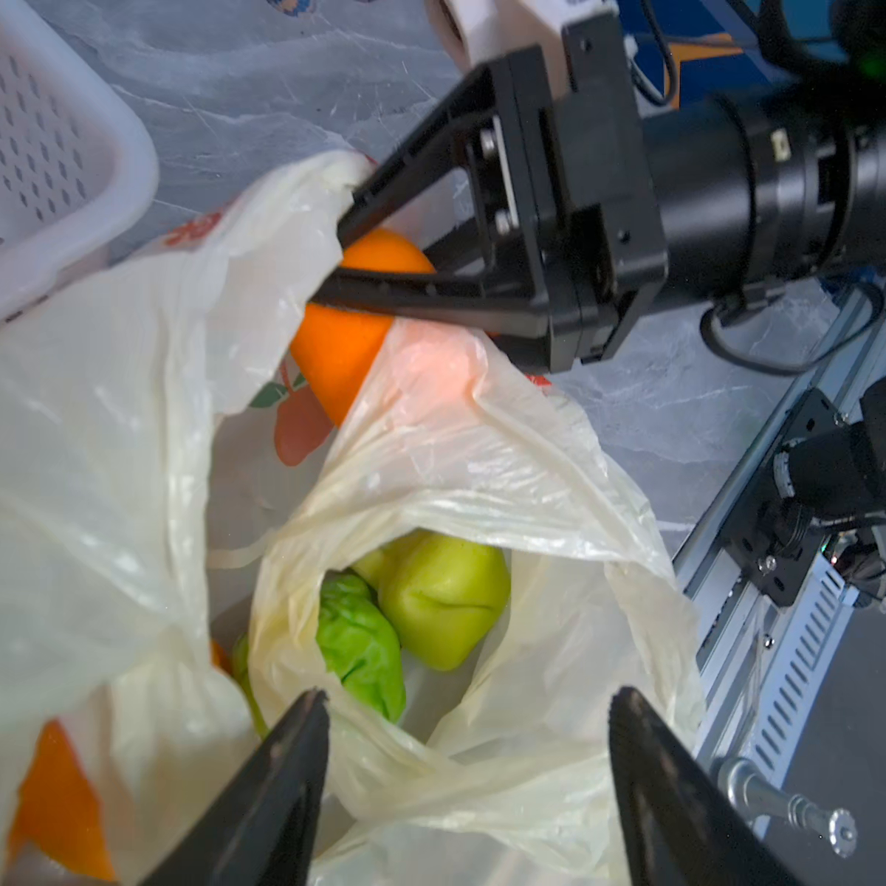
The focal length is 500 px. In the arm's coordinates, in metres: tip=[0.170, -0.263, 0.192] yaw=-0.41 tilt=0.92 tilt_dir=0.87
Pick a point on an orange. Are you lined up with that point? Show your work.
Orange: at (342, 359)
Where the gripper would land if it went straight down: (362, 691)
Gap right in the picture ≈ -0.027 m
Gap up in the picture ≈ 0.087 m
Picture right, in the arm's axes = (cos(yaw), sin(yaw)) = (cos(-0.41), sin(-0.41)) = (0.917, -0.399)
Picture up, in the arm's axes = (-sin(yaw), cos(yaw)) = (0.399, 0.917)
Move = gap right × picture right + gap up × picture up = -0.027 × (0.917, -0.399) + 0.087 × (0.399, 0.917) = (0.010, 0.091) m
Goal = tip + move = (0.170, -0.263) + (0.010, 0.091) = (0.180, -0.172) m
Length of the move = √(0.010² + 0.091²) = 0.092 m
Lined up (within 0.02 m)? 0.092 ≥ 0.02, so no
